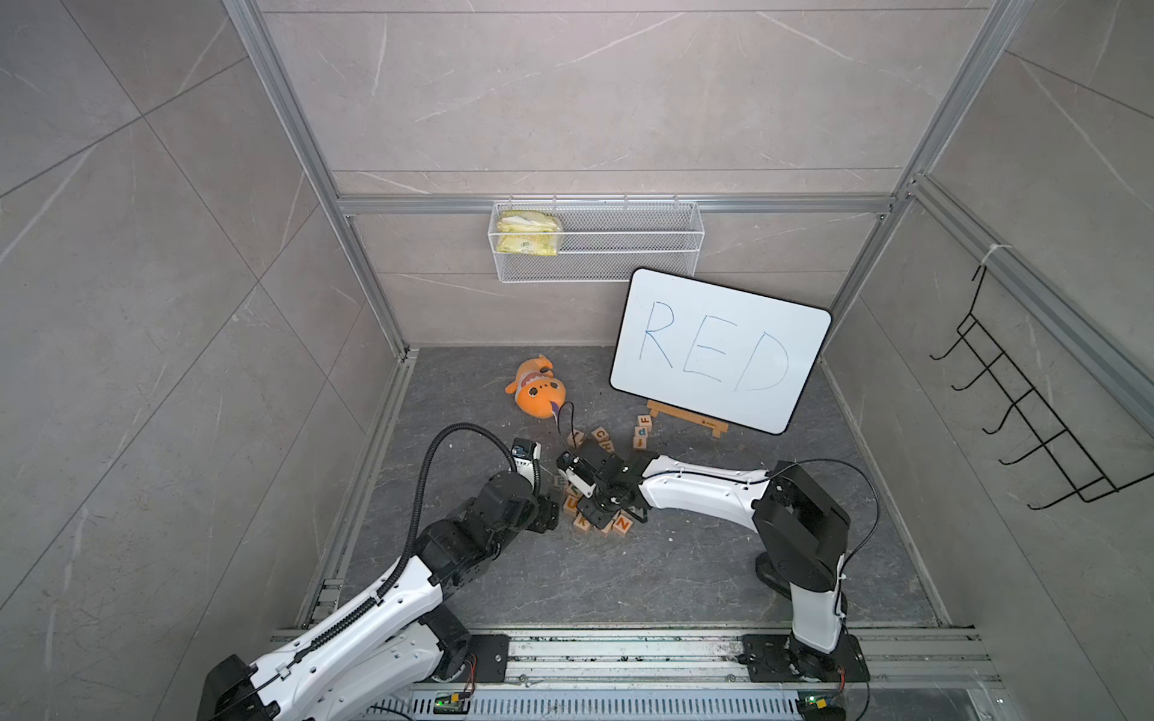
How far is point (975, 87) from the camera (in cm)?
76.4
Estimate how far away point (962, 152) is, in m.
0.80
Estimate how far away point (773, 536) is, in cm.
48.1
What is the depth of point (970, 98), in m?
0.78
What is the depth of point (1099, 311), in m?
0.61
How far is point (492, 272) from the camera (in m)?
0.94
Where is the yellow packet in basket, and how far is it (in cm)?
(533, 234), 89.4 cm
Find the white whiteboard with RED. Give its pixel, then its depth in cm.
(684, 343), 97.3 cm
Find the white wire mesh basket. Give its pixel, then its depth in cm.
(554, 239), 89.4 cm
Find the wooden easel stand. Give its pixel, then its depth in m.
(717, 427), 1.014 m
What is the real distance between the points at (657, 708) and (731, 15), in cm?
112.8
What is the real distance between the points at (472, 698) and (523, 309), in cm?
85.5
